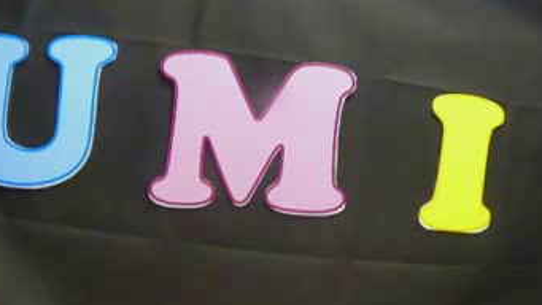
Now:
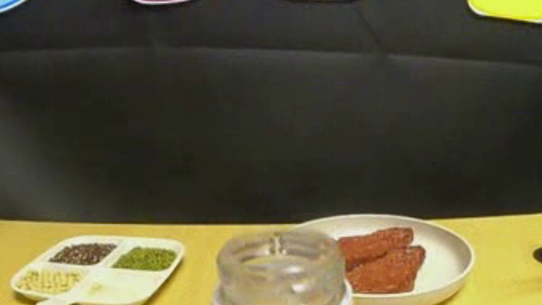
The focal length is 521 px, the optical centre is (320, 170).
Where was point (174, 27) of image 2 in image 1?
[182, 225]
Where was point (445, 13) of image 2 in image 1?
[399, 227]
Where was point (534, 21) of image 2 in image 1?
[470, 231]
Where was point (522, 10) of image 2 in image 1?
[461, 223]
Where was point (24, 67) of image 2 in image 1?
[51, 236]
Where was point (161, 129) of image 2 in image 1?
out of view
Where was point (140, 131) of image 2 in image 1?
[150, 304]
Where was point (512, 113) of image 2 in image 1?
[443, 303]
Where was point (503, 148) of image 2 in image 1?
out of view
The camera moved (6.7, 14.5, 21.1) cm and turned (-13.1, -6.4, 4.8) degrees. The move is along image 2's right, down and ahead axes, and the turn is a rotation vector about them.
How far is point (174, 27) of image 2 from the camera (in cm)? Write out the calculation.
Same point in image 1: (182, 225)
Lens distortion: too large to triangulate
Depth: about 65.6 cm
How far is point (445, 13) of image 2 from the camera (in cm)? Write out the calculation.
Same point in image 1: (399, 227)
Lens distortion: too large to triangulate
Depth: about 69.1 cm
